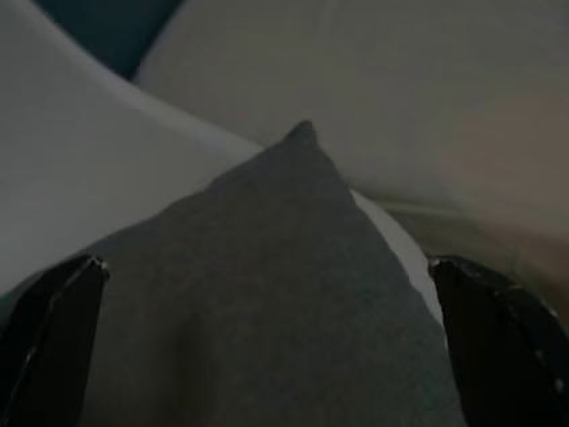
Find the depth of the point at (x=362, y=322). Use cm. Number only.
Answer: 27.0
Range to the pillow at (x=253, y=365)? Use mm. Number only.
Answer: 253
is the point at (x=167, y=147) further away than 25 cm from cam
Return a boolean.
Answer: True
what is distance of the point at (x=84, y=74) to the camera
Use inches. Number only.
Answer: 15.3
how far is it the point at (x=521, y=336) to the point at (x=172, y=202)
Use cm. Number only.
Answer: 29.0
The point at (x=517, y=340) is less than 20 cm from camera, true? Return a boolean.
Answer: True
